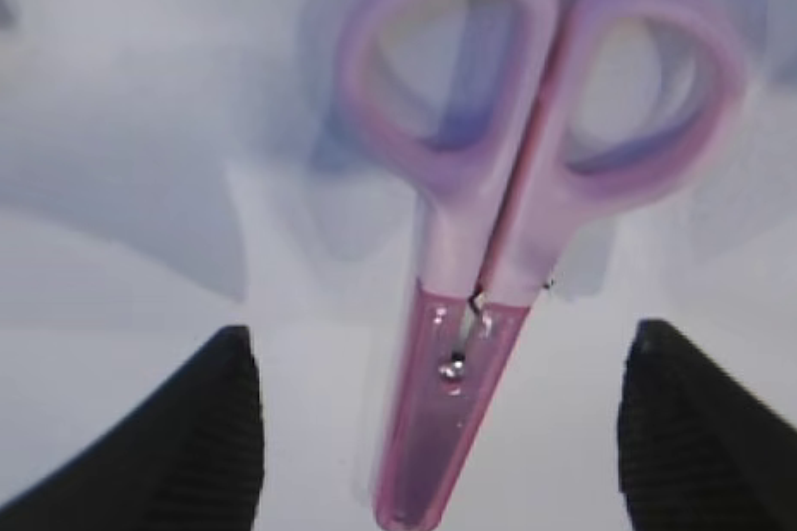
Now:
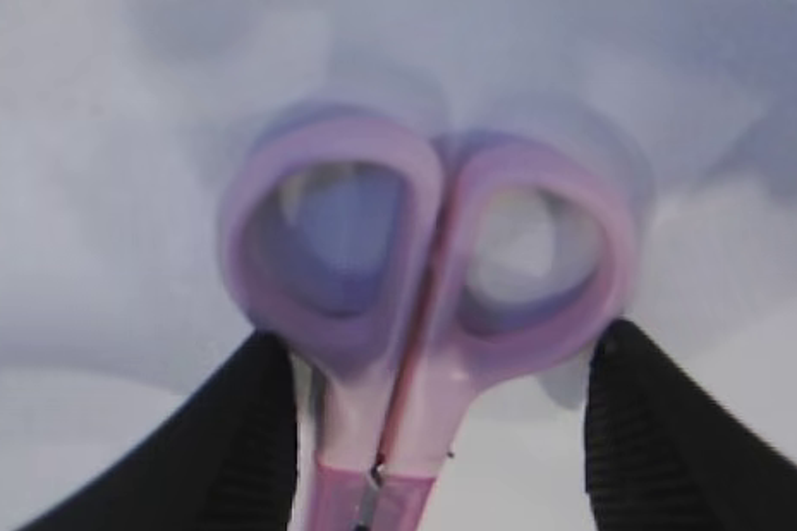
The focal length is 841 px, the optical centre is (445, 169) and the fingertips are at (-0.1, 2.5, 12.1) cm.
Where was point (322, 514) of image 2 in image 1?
[421, 338]
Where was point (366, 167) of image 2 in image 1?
out of view
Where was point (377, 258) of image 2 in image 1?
[483, 89]
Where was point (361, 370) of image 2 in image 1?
[465, 197]
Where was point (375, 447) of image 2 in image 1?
[475, 275]
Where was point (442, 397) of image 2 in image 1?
[542, 229]
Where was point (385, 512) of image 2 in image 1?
[480, 340]
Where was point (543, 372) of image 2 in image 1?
[644, 210]
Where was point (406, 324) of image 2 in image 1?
[513, 153]
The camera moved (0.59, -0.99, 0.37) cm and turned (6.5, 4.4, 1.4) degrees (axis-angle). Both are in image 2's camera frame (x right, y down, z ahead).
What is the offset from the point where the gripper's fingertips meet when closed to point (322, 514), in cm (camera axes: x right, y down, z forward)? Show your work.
In image 1: (421, 338)
Lens distortion: small
Without the rotation = (421, 338) rotated by (-6.5, -4.4, -1.4) degrees = (360, 443)
Shift in y = 443 − 514 = -71 px
Pixels from centre = 443 − 169 = 274 px
Depth = (focal length × move down − pixels from centre × move ahead) ÷ shift = (841 × (-0.99) − 274 × 0.37) ÷ (-71) = (-832.59 − 101.38) ÷ (-71) = -933.97 ÷ (-71) = 13.2 cm
Right of the camera = (x − centre x) × depth ÷ focal length = (322 − 445) × 13.2 ÷ 841 = -1.9 cm
Down from the camera = (y − centre y) × depth ÷ focal length = (514 − 169) × 13.2 ÷ 841 = 5.4 cm
Offset = (right, down, depth) − fingertips = (-1.9, 5.4, 13.2) − (-0.1, 2.5, 12.1) = (-1.8, 2.9, 1.1) cm
Would the fingertips close on that exact spot? no
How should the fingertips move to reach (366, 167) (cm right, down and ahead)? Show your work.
In image 1: out of view, so can't triangulate
Estimated depth ≈ 10.9 cm
Right of the camera = (x − centre x) × depth ÷ focal length = (366 − 445) × 10.9 ÷ 841 = -1.0 cm
Down from the camera = (y − centre y) × depth ÷ focal length = (167 − 169) × 10.9 ÷ 841 = 0.0 cm
Offset = (right, down, depth) − fingertips = (-1.0, 0.0, 10.9) − (-0.1, 2.5, 12.1) = (-0.9, -2.5, -1.2) cm
Would the fingertips close on that exact spot? no
